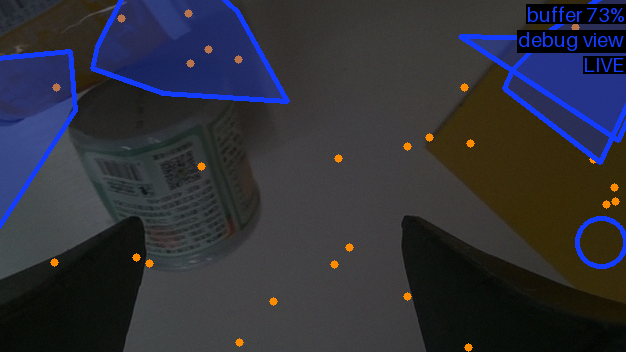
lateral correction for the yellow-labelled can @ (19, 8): left
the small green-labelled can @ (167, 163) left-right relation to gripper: left
